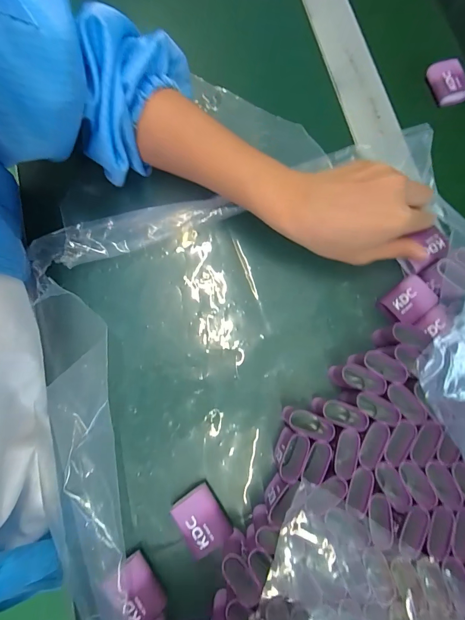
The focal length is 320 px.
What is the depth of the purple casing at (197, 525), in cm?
25.9
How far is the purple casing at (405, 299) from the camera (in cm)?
29.2
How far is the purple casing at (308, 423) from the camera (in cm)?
26.2
